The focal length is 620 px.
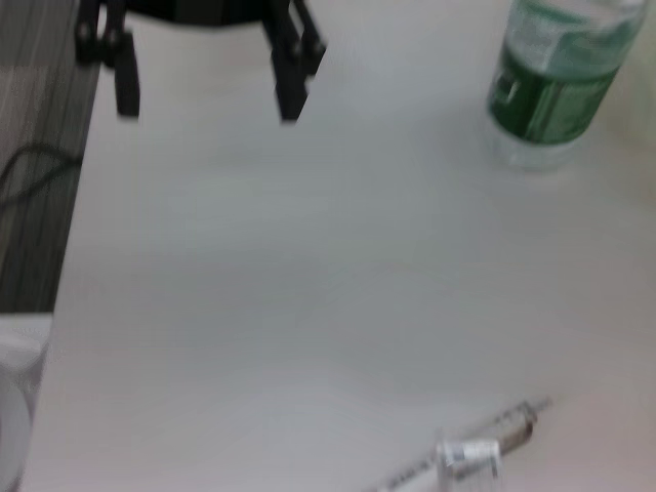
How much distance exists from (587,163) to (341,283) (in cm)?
16.6

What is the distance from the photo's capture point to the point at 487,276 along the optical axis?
1.104 feet

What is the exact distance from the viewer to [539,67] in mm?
304

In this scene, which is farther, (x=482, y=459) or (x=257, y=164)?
(x=257, y=164)

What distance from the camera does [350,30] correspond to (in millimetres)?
432

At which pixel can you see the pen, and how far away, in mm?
(515, 427), 290 mm

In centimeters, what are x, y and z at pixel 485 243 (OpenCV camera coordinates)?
(8.4, -0.2, 34.7)

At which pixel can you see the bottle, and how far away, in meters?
[554,82], 0.307 meters

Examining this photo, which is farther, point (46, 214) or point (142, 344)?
point (46, 214)

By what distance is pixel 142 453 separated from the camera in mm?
296

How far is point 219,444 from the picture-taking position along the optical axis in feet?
0.97

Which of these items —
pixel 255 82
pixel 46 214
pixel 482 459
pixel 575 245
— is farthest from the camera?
pixel 46 214

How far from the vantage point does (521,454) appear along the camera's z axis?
0.29 m

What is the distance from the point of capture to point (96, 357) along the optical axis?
0.32 metres

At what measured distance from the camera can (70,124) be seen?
1.31 meters

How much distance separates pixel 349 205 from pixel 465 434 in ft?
0.46

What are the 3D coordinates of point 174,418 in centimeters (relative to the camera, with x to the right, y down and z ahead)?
(-7.8, 8.3, 30.3)

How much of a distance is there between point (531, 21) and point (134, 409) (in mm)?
265

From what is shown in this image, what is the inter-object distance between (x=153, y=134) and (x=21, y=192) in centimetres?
97.4
